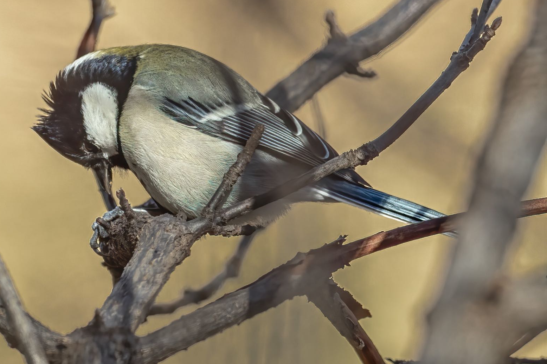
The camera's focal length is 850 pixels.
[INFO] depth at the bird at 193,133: 25.1 cm
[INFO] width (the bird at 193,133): 4.7 cm
